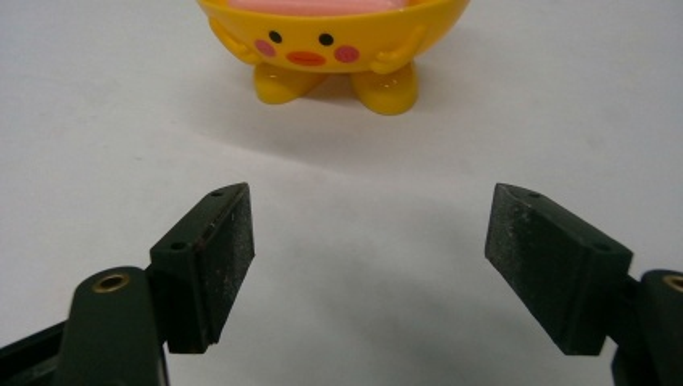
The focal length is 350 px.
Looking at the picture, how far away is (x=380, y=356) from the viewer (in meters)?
0.12

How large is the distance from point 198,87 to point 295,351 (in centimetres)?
16.0

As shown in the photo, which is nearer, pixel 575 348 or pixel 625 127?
pixel 575 348

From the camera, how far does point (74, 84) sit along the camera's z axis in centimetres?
22.3

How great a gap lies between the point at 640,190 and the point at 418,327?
4.11 inches

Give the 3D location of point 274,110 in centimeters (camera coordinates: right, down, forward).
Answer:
(-3.5, -4.4, 18.6)

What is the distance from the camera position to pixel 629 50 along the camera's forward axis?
0.18 meters

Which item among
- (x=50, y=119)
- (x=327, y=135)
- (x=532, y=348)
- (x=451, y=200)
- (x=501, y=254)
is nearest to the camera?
(x=501, y=254)

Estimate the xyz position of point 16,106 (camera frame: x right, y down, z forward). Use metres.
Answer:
(-0.202, -0.054, 0.218)

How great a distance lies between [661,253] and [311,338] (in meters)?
0.13

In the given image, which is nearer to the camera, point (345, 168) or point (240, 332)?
point (240, 332)

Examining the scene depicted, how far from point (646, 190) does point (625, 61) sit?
3.15 inches

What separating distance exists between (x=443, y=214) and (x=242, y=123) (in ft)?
0.37

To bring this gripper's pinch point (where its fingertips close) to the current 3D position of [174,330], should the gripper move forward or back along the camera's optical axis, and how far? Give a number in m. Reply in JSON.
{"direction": "back", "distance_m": 0.046}

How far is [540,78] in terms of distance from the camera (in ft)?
0.58

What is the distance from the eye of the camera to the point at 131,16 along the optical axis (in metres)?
0.26

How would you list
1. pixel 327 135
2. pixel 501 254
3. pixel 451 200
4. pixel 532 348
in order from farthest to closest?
pixel 327 135 → pixel 451 200 → pixel 532 348 → pixel 501 254

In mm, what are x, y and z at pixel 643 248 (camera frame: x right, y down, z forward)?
(108, 20, 124)

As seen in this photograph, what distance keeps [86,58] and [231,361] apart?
0.23 metres

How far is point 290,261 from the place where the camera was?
5.41 inches

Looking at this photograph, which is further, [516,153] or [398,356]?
[516,153]

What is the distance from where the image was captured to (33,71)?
0.24m

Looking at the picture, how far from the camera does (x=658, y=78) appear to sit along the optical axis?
0.17 metres

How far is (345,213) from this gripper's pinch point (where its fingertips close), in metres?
0.04

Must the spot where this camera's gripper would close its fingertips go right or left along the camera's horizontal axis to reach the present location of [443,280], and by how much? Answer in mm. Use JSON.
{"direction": "right", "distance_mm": 28}

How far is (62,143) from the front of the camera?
193mm

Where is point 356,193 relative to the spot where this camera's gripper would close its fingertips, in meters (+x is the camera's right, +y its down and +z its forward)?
(-0.002, -0.006, 0.039)
